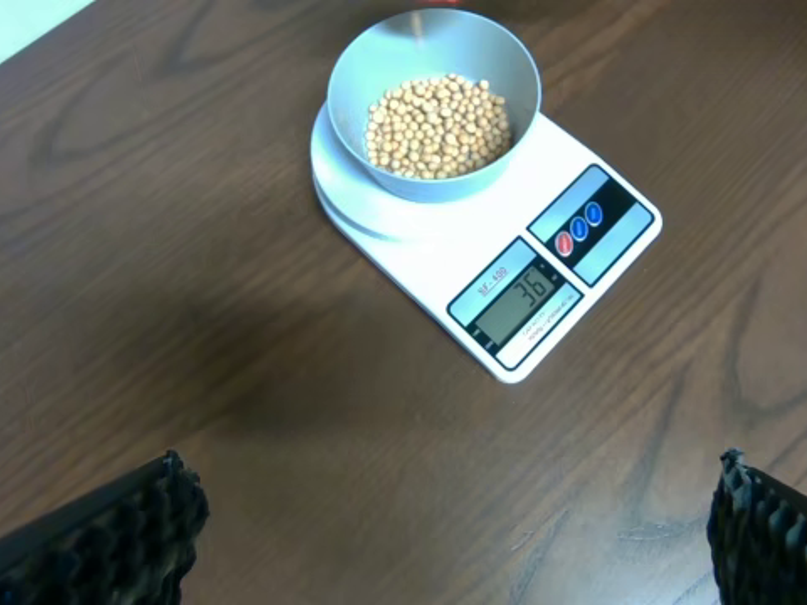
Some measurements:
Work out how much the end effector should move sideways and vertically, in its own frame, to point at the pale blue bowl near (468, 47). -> Shift 0.6 cm right and 6.6 cm up.
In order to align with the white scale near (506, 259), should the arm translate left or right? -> Confirmed: right.
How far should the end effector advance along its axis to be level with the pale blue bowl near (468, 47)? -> About 30.8 cm.
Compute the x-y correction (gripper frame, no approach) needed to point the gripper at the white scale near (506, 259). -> The gripper should go 3.0 cm right and 5.3 cm down.
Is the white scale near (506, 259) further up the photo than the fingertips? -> Yes.
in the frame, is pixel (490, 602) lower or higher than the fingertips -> In the frame, pixel (490, 602) appears lower than the fingertips.
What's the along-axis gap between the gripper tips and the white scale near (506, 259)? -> Something like 24.6 cm.
